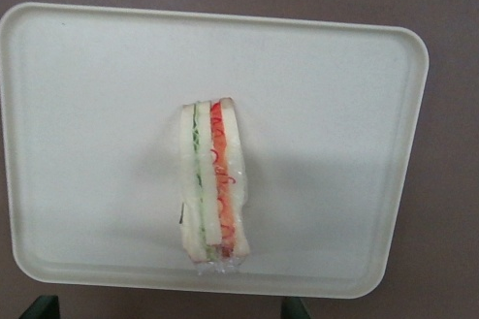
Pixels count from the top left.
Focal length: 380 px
The width of the tray is 10.6 inches.
The longest measurement of the tray is around 15.1 inches.
The tray is at a depth of 13.9 inches.
